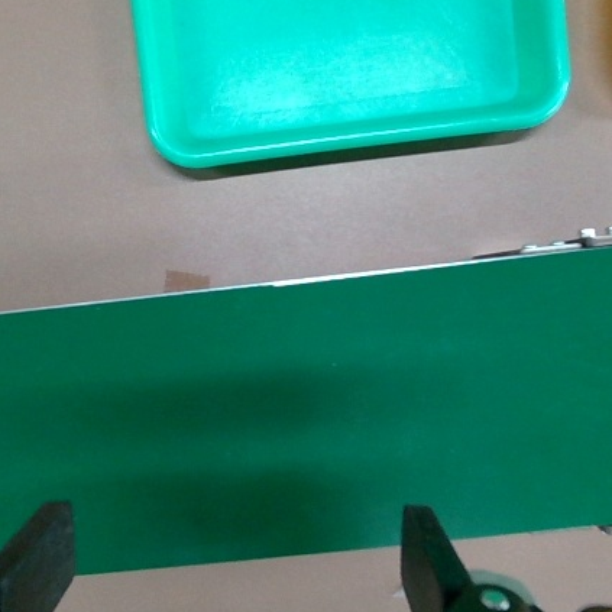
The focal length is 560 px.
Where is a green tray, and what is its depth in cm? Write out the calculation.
Location: (268, 61)
Endpoints: (141, 67), (569, 67)
Apparent size = 569 - 141 = 428 px
Actual size ≈ 25.3 cm
Depth = focal length · actual size / apparent size = 560 · 25.3 / 428 = 33.1 cm
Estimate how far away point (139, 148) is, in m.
0.36
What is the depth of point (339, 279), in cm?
29.4
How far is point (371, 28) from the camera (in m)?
0.35
